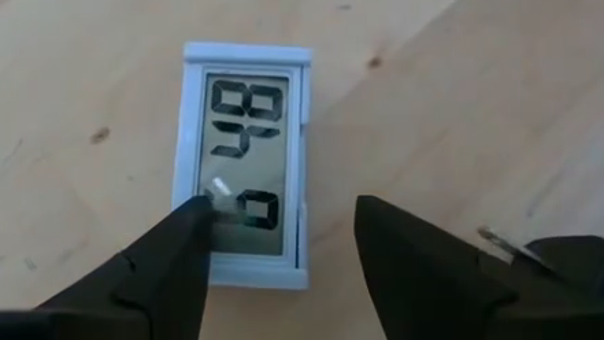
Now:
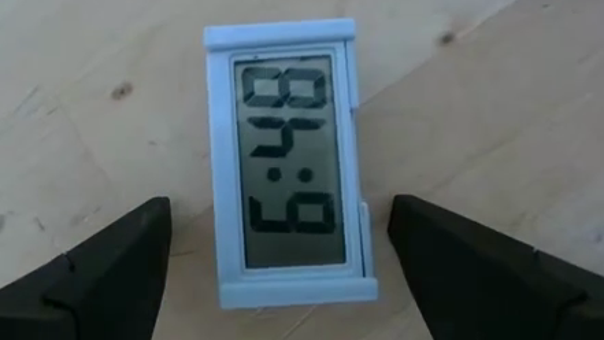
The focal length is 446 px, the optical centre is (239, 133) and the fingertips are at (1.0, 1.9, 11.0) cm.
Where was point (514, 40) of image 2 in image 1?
[426, 58]
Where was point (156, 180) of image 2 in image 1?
[136, 210]
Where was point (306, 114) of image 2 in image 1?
[263, 124]
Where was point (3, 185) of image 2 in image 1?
out of view
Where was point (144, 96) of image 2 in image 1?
[120, 138]
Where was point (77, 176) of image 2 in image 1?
[64, 215]
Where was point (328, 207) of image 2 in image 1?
[272, 206]
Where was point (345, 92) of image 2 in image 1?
[297, 108]
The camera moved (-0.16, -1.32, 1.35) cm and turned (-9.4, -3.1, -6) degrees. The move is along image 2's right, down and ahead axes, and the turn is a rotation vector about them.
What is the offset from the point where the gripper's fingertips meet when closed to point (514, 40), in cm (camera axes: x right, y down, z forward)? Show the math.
In image 1: (426, 58)
Lens distortion: small
Without the rotation = (426, 58) rotated by (9.4, 3.1, 6) degrees = (474, 0)
Shift in x = 474 - 514 = -40 px
Pixels from centre = 474 - 239 = 235 px
Depth = (focal length * move right - pixels from centre * move ahead) / shift = (446 * (-0.16) - 235 * 1.35) / (-40) = (-71.36 - 317.25) / (-40) = -388.61 / (-40) = 9.7 cm
Right of the camera = (x - centre x) * depth / focal length = (514 - 239) * 9.7 / 446 = 6.0 cm
Down from the camera = (y - centre y) * depth / focal length = (40 - 133) * 9.7 / 446 = -2.0 cm
From the fingertips = (right, down, depth) - fingertips = (6.0, -2.0, 9.7) - (1.0, 1.9, 11.0) = (5.0, -3.9, -1.3) cm
If I closed now, would that point be between the fingertips? no
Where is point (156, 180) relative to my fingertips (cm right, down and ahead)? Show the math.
In image 1: (136, 210)
Lens distortion: small
Without the rotation = (136, 210) rotated by (9.4, 3.1, 6) degrees = (159, 126)
Shift in y = 126 - 180 = -54 px
Pixels from centre = 126 - 133 = -7 px
Depth = (focal length * move down - pixels from centre * move ahead) / shift = (446 * (-1.32) - (-7) * 1.35) / (-54) = (-588.72 - (-9.45)) / (-54) = -579.27 / (-54) = 10.7 cm
Right of the camera = (x - centre x) * depth / focal length = (156 - 239) * 10.7 / 446 = -2.0 cm
Down from the camera = (y - centre y) * depth / focal length = (180 - 133) * 10.7 / 446 = 1.1 cm
From the fingertips = (right, down, depth) - fingertips = (-2.0, 1.1, 10.7) - (1.0, 1.9, 11.0) = (-3.0, -0.8, -0.3) cm
If I closed now, would that point be between the fingertips? maybe
